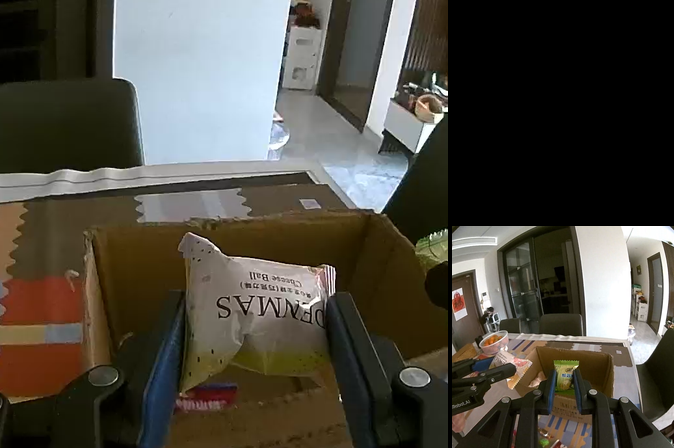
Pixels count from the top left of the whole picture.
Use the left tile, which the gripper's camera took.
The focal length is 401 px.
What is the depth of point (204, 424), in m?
0.165
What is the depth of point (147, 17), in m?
1.162
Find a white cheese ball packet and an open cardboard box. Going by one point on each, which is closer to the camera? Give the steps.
White cheese ball packet: at (256, 312), depth ≈ 10.8 cm
Open cardboard box: at (393, 254), depth ≈ 30.6 cm
Comparison: 10.8 < 30.6
Answer: white cheese ball packet
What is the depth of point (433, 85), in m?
2.290
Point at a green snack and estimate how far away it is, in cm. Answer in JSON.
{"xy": [442, 250], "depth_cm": 15.8}
